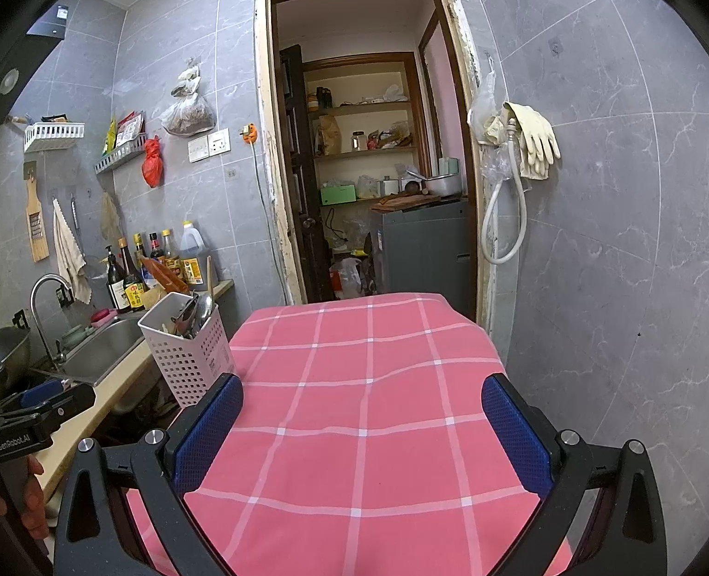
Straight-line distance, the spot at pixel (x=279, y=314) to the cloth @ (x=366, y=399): 33.4 cm.
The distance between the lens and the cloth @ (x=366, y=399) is 35.1 cm.
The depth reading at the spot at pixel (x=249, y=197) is 88.5 cm.
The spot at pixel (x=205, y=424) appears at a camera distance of 7.7 cm.
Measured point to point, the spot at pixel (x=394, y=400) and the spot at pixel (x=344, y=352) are 15.8 cm apart.
